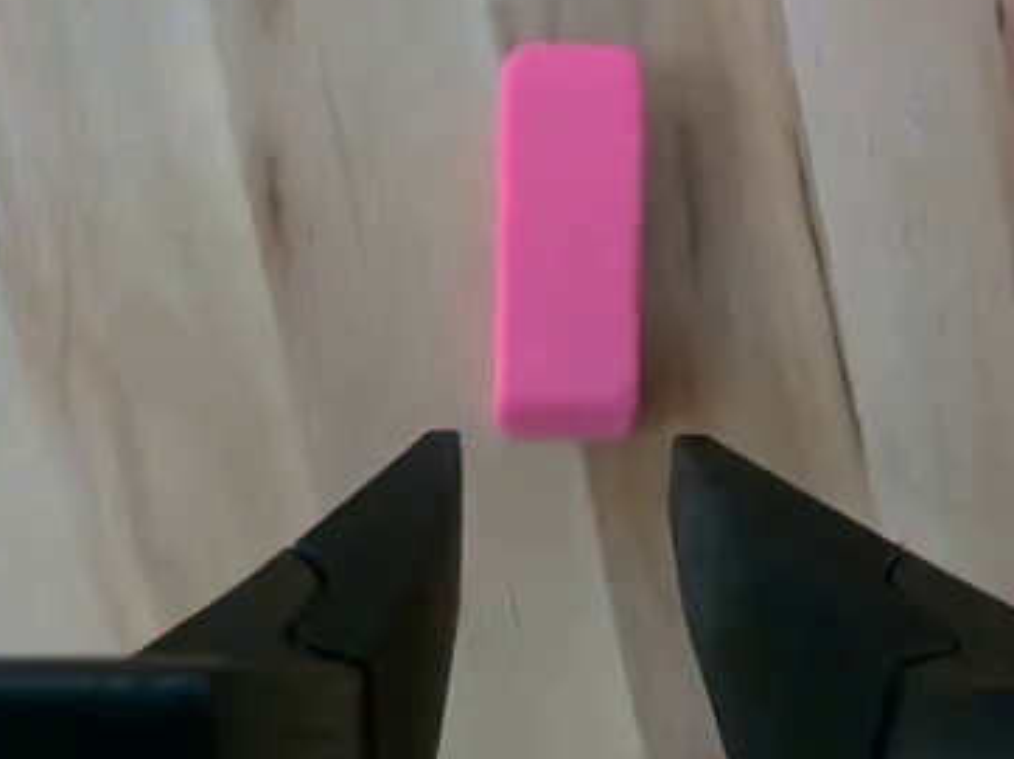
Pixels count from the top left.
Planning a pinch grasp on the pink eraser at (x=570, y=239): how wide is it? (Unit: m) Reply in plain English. A gripper closing on the pink eraser at (x=570, y=239) needs an opening of about 0.021 m.
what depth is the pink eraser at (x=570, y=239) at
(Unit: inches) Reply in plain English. The estimated depth of the pink eraser at (x=570, y=239) from the camera is 5.2 in.
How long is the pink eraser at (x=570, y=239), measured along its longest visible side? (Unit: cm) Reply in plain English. The object referred to as the pink eraser at (x=570, y=239) is roughly 5.7 cm long.
